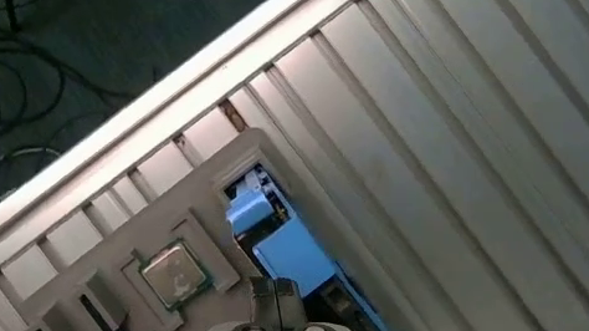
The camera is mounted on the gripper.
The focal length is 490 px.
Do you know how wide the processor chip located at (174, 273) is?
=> 3.4 cm wide.
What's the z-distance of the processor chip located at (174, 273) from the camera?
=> The depth is 32.2 cm.
